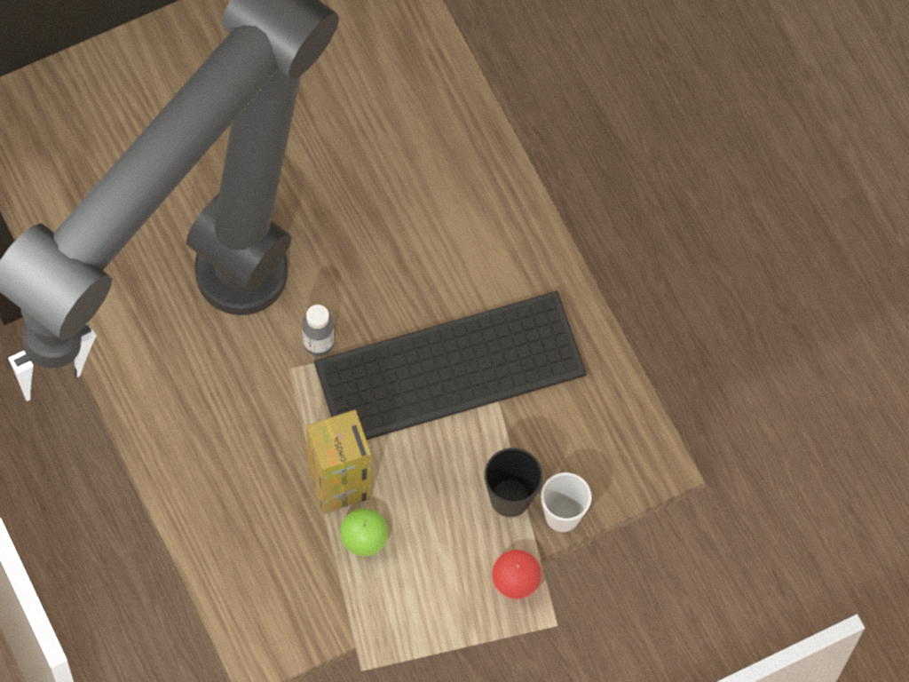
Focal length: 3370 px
The span of the keyboard at (453, 366) from edge to edge is 0.13m.
Judging by eye, the box at (339, 461) is 4.46m from the camera.
In the real world, the longest dimension of the keyboard at (453, 366) is about 0.36m.
